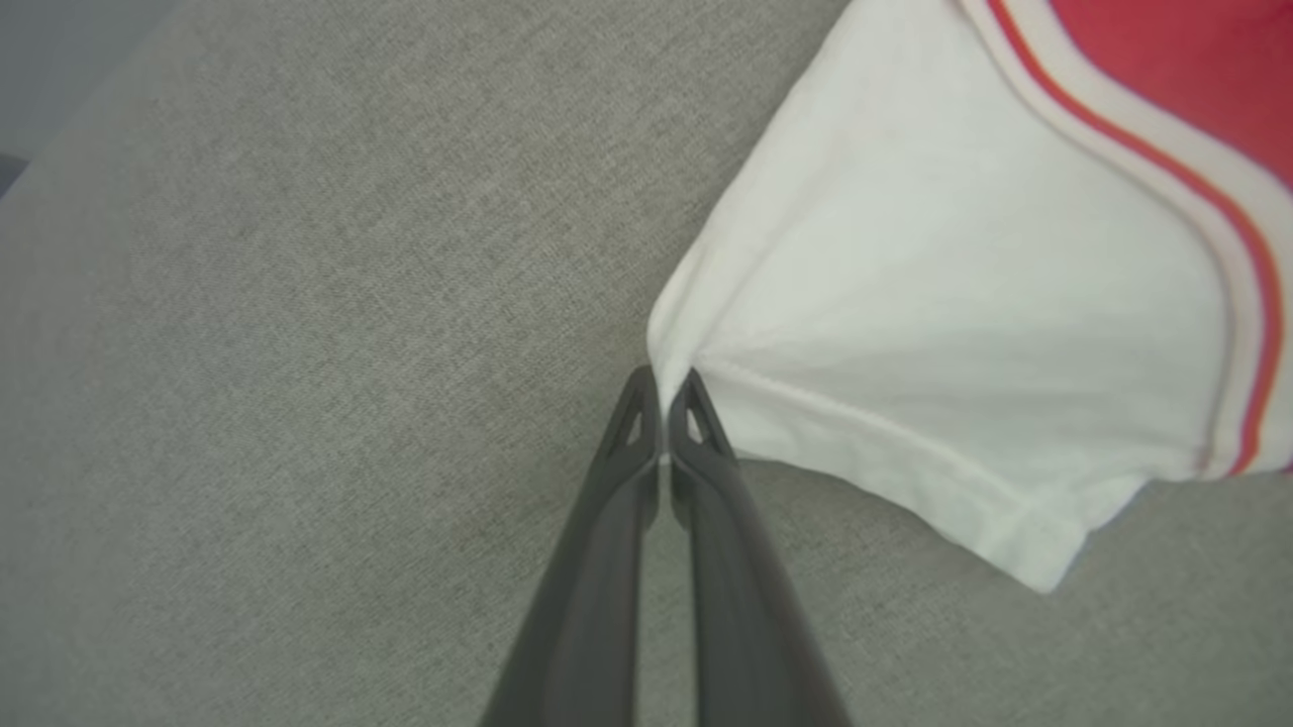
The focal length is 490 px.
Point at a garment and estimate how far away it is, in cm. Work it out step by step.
Position in the image: (972, 309)
Edge pixels: (894, 501), (1150, 105)
Span in pixels = √((1150 - 894)² + (501 - 105)²) = 472 px
True span ≈ 11.7 cm
Distance from the camera = focal length × true span / span in pixels = 490 × 11.7 / 472 = 12.1 cm
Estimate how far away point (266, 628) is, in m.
0.146
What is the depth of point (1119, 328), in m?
0.113
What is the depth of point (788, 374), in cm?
11.9
